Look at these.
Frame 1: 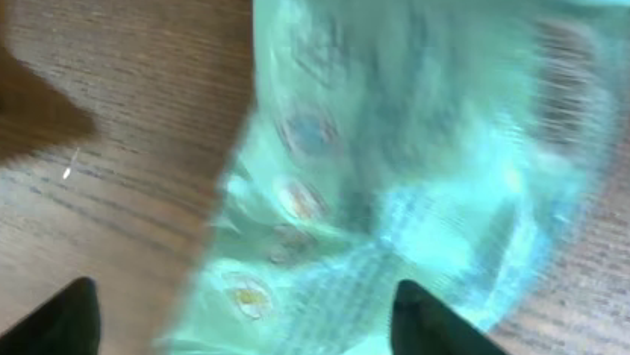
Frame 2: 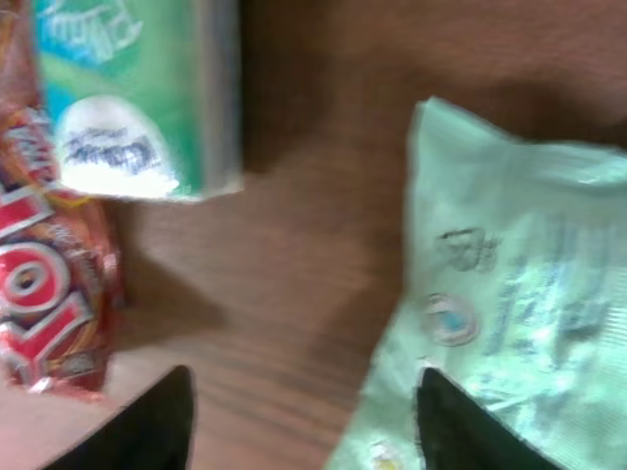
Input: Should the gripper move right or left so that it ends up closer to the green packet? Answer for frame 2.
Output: left
